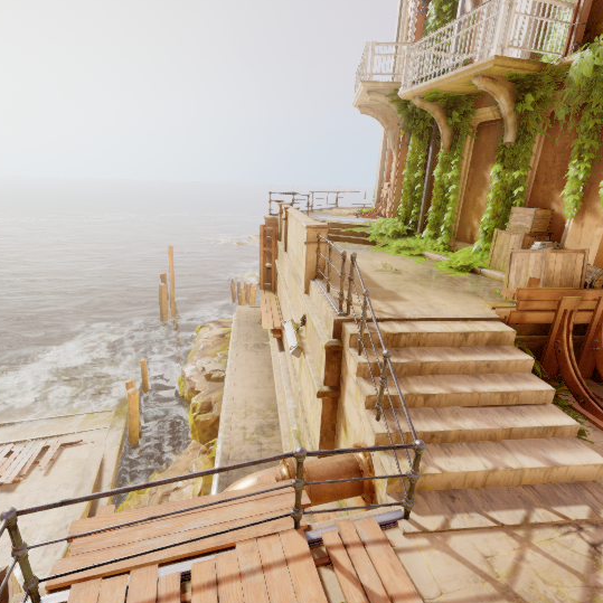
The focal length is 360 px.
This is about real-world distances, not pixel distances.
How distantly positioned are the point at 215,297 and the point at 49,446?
864 inches

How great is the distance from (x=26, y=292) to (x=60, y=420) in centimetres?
2487

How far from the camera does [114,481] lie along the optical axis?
11.3 metres

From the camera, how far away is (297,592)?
2892mm

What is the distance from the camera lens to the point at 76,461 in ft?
37.9

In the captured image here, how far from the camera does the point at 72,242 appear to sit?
190 ft

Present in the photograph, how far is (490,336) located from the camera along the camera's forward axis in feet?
18.8

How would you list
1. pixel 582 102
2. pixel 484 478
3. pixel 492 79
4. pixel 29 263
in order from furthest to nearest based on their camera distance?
1. pixel 29 263
2. pixel 492 79
3. pixel 582 102
4. pixel 484 478

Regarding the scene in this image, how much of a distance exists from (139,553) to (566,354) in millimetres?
6611

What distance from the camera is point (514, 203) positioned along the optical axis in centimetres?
906

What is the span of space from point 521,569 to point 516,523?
1.66 feet

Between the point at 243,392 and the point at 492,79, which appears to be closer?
the point at 492,79

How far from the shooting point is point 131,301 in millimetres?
31269

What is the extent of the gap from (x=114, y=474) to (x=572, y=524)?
1223 centimetres

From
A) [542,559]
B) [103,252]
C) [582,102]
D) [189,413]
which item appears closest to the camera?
[542,559]

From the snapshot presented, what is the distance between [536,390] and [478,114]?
8.50m

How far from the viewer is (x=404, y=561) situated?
10.7 ft

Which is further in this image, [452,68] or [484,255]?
[452,68]

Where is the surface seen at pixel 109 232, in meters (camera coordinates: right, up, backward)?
(-37.89, 13.54, -69.60)

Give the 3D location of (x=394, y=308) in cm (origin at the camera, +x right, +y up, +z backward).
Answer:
(163, -13, -640)

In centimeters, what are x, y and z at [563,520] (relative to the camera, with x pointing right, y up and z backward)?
(272, -229, -375)

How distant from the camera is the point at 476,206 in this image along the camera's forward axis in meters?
10.7

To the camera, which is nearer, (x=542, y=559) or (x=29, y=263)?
(x=542, y=559)
